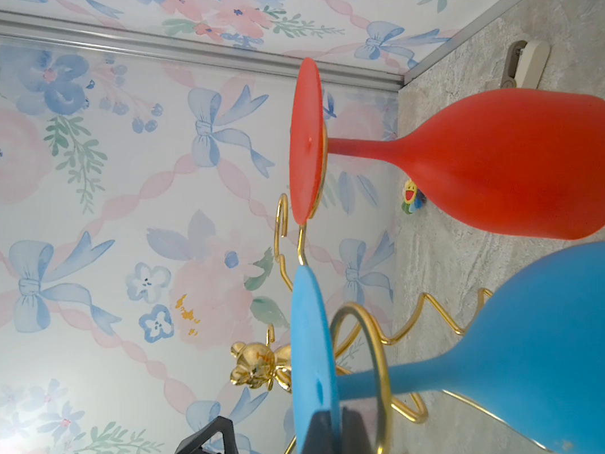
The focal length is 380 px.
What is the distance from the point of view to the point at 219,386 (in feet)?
2.468

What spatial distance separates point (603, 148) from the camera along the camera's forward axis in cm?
17.8

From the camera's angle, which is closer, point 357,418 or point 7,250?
point 357,418

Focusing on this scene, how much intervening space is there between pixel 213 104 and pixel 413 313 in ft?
1.749

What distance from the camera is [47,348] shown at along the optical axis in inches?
26.97

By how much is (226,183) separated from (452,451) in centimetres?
57.6

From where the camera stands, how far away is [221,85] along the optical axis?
0.756 meters

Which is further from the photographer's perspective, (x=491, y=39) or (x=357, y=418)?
(x=491, y=39)

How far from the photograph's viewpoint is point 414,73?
2.419 feet

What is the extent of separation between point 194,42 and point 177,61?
0.152 ft

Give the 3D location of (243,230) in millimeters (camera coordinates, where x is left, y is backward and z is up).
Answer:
(112, -762, -7)

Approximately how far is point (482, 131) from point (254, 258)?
2.029 ft

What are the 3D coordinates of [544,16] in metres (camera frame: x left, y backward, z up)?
(-0.276, -0.402, 0.225)

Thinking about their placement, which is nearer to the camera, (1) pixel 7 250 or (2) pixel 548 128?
(2) pixel 548 128

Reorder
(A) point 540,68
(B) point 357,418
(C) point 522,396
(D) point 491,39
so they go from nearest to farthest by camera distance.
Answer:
1. (B) point 357,418
2. (C) point 522,396
3. (A) point 540,68
4. (D) point 491,39

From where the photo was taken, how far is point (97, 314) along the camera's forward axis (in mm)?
702

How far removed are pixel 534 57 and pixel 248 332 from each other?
63.2 centimetres

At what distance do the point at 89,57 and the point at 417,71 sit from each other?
603 mm

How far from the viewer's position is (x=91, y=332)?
27.55 inches

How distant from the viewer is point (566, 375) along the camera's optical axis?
4.41 inches

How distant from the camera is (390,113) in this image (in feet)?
2.701

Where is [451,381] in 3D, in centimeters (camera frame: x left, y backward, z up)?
(-5.0, -12.3, -4.8)

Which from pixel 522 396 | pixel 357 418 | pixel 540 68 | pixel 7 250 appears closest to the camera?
pixel 357 418
